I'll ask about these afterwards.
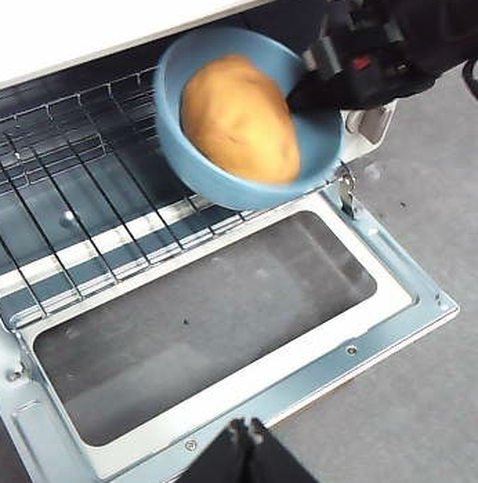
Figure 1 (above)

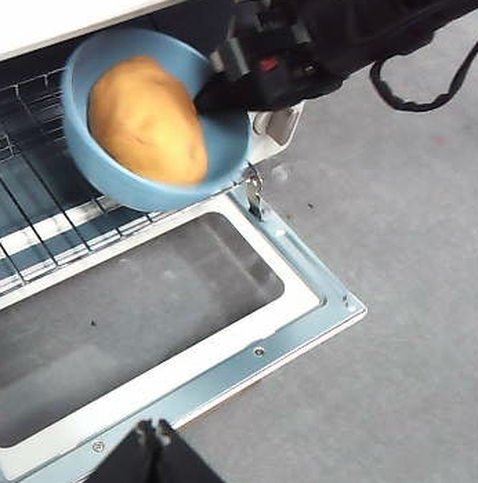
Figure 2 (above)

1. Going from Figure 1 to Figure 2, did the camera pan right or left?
right
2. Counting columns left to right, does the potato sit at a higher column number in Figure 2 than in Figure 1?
no
